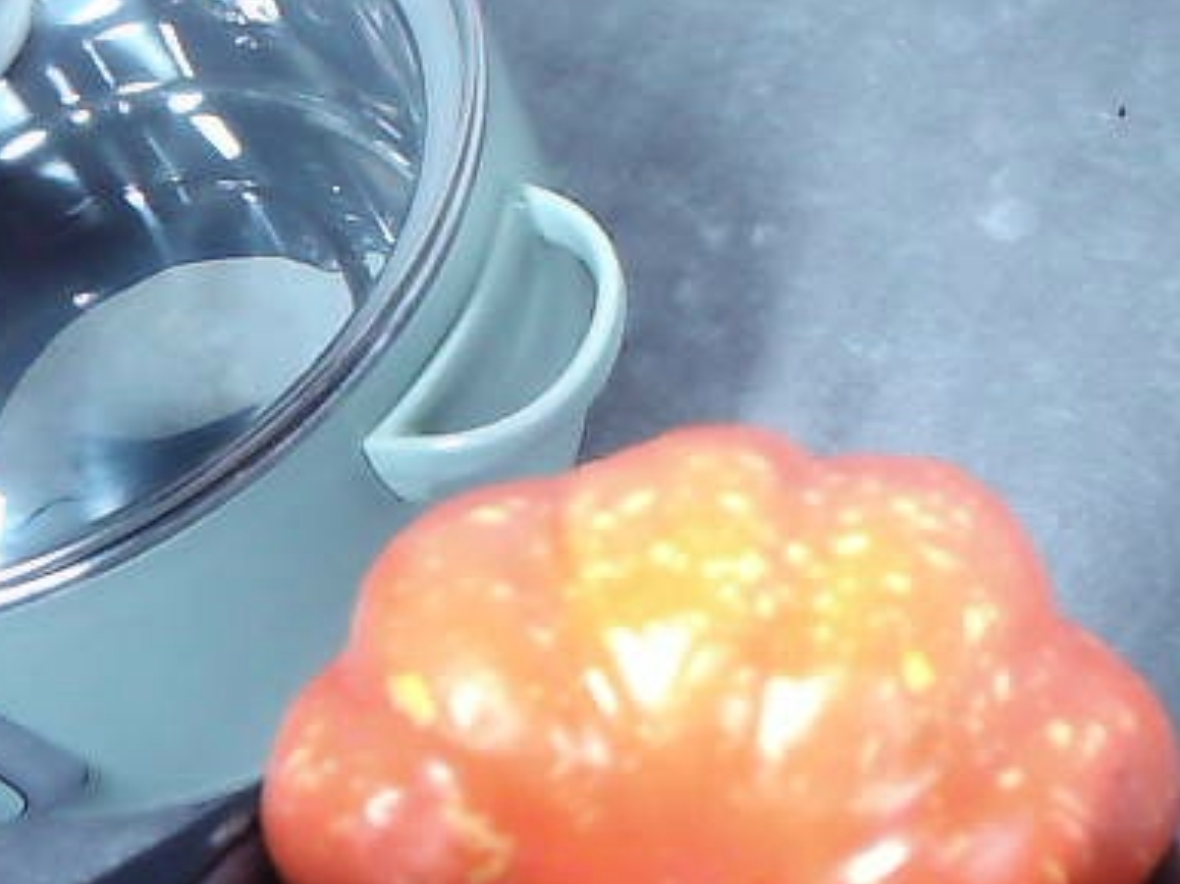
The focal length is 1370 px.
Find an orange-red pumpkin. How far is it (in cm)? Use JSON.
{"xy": [722, 858], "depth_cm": 10.4}
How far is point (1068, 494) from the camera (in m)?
0.394
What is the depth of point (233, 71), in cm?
39.5
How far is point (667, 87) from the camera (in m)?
0.477
